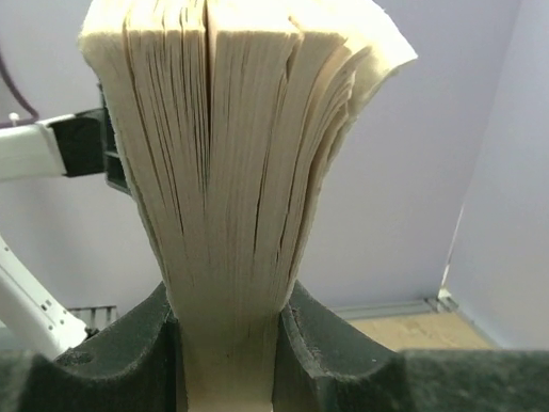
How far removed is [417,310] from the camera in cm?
103.6

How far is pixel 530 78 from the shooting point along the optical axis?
0.86 metres

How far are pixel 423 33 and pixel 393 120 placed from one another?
0.519 feet

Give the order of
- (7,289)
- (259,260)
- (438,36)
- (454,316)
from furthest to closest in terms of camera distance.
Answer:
1. (454,316)
2. (438,36)
3. (7,289)
4. (259,260)

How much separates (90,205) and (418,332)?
68.0 cm

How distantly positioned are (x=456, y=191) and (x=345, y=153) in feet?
0.93

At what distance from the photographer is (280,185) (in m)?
0.08

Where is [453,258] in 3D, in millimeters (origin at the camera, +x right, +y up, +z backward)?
(401, -120, -1077)

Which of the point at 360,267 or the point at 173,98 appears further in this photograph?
the point at 360,267

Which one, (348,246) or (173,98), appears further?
(348,246)

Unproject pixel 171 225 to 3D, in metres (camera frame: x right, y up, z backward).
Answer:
(-0.018, -0.003, -0.080)

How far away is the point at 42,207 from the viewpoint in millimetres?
780

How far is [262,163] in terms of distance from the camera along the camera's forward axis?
7.5 centimetres

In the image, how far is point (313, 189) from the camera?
3.22 inches

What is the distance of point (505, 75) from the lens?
3.024 feet

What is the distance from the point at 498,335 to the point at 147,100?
1.03 metres

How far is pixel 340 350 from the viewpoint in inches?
3.00

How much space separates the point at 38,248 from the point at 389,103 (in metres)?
0.70

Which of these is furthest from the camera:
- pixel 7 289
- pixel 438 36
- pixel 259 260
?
pixel 438 36

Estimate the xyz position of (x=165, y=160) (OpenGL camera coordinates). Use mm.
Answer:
(-17, 7, -72)

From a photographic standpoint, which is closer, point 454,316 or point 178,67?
point 178,67

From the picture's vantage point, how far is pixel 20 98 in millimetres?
719

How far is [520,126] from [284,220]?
93.4cm
